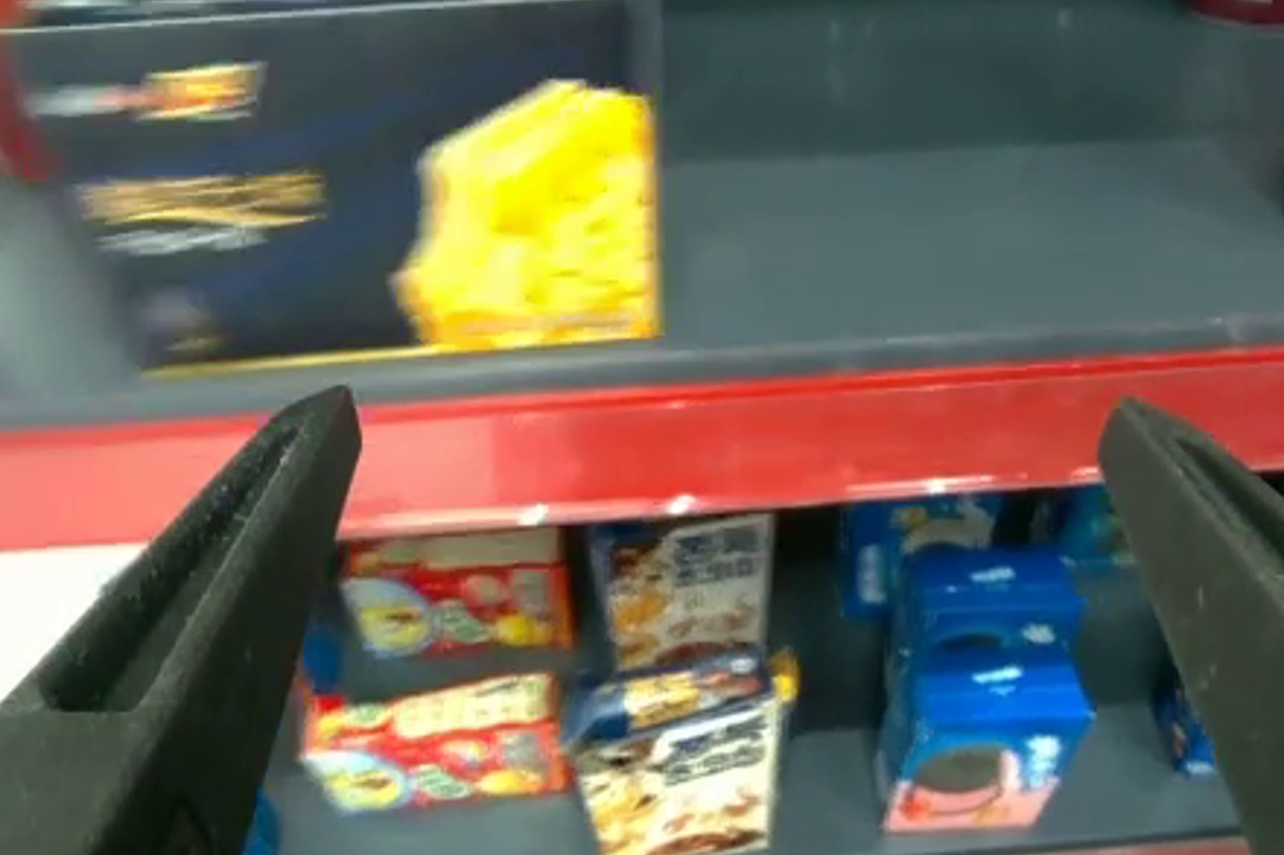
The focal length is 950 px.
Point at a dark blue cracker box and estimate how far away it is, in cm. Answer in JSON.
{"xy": [987, 719], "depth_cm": 52.3}
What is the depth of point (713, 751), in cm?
51.5
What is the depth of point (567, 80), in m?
0.245
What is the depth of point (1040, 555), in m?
0.599
